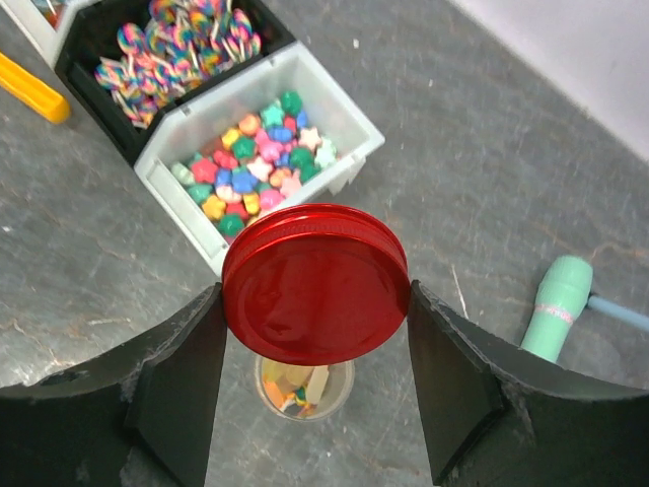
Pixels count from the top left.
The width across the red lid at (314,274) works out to 5.9 cm.
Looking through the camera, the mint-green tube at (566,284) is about 42.7 cm away.
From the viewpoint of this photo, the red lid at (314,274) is 13.8 cm away.
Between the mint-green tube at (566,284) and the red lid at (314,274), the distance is 37.6 cm.
